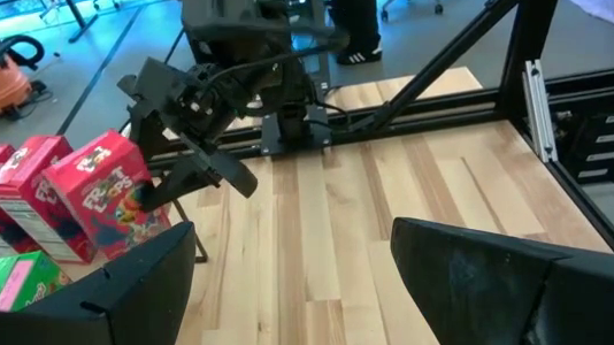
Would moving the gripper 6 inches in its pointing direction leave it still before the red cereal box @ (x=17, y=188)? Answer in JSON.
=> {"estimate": true}
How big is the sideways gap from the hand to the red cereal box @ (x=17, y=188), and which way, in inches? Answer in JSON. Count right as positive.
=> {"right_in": -8.4}
